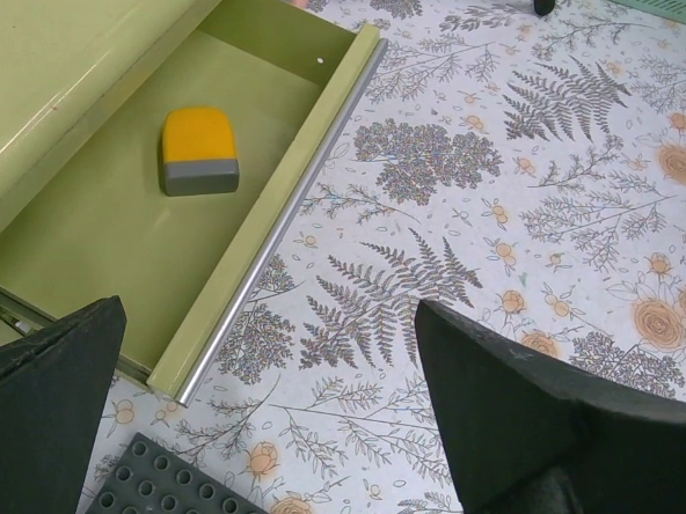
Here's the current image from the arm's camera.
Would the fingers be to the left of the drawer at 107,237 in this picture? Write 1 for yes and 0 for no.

0

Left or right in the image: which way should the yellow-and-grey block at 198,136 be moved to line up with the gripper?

right

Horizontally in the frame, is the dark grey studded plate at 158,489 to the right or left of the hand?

left

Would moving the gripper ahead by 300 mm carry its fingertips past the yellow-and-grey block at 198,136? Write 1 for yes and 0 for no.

1

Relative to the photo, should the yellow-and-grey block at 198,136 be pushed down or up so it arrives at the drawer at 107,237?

down

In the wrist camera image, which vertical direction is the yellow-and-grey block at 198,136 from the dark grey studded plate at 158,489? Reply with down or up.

up

